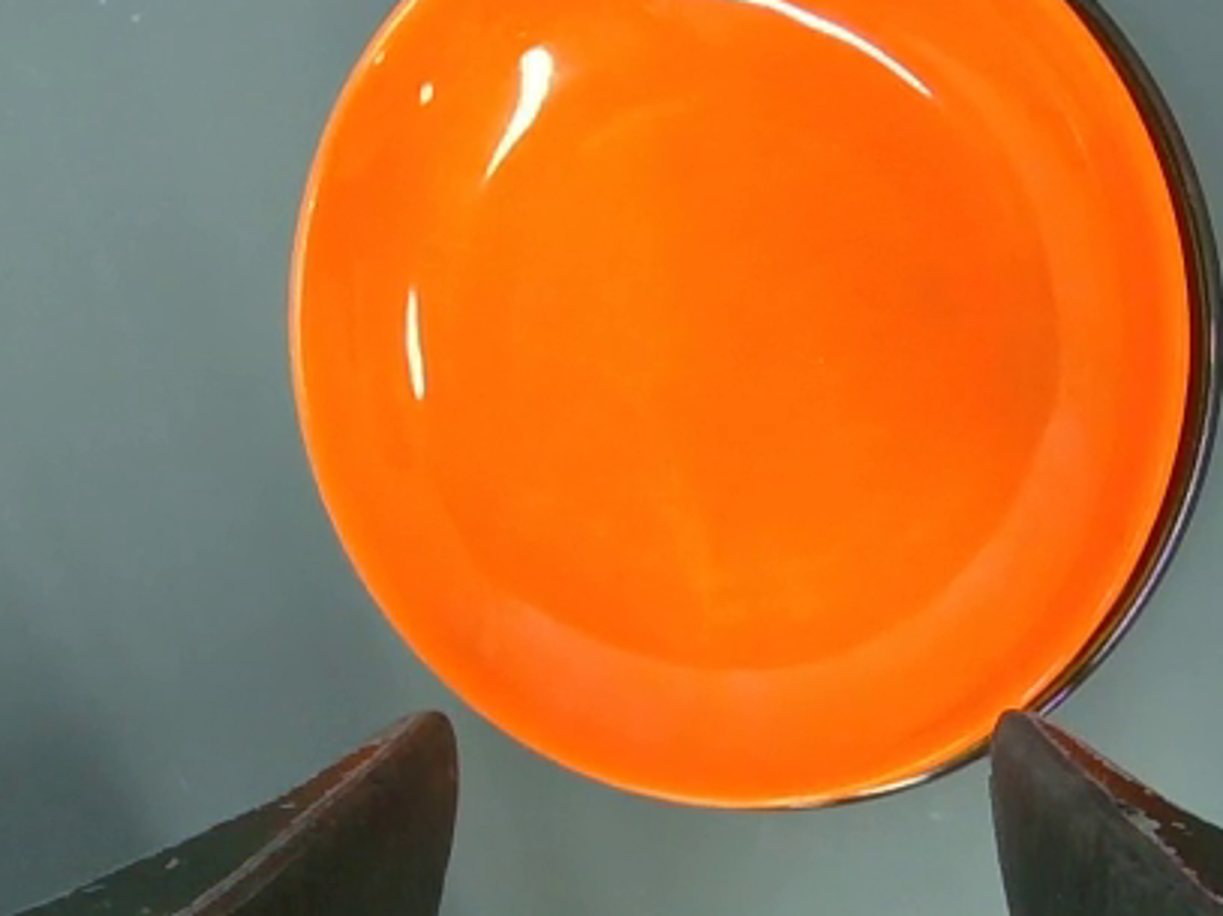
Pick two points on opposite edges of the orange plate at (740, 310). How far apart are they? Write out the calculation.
True span ~ 15.1 cm
Opposite edges: (297, 268), (1185, 384)
Span in pixels = sqrt((1185 - 297)**2 + (384 - 268)**2) = 896 px
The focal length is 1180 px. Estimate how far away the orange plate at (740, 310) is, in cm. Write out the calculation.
Distance = focal length * true span / span in pixels = 1180 * 15.1 / 896 = 19.9 cm
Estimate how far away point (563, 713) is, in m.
0.214
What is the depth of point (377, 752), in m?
0.125
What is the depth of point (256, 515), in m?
0.257
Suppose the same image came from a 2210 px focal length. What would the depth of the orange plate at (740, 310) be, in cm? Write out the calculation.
Distance = focal length * true span / span in pixels = 2210 * 15.1 / 896 = 37.2 cm
